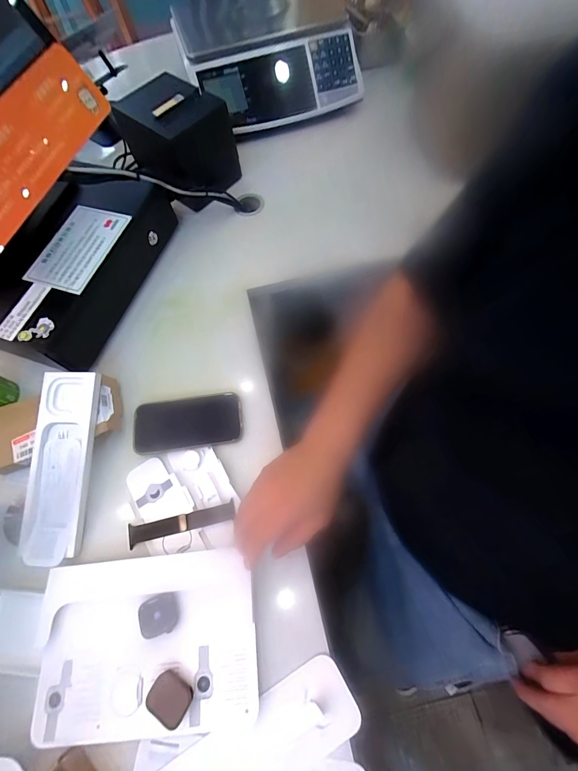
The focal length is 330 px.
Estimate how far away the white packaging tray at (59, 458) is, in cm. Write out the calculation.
Edges: (74, 372), (46, 567)
Actual span across the view ≈ 25.6 cm
Apparent span = √((74 - 46)² + (567 - 372)²) = 197 px
Depth = focal length × actual span / apparent span = 330 × 25.6 / 197 = 42.9 cm
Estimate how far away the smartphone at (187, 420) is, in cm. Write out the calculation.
Edges: (133, 431), (242, 416)
Actual span across the view ≈ 15.4 cm
Apparent span = √((242 - 133)² + (431 - 416)²) = 110 px
Depth = focal length × actual span / apparent span = 330 × 15.4 / 110 = 46.2 cm
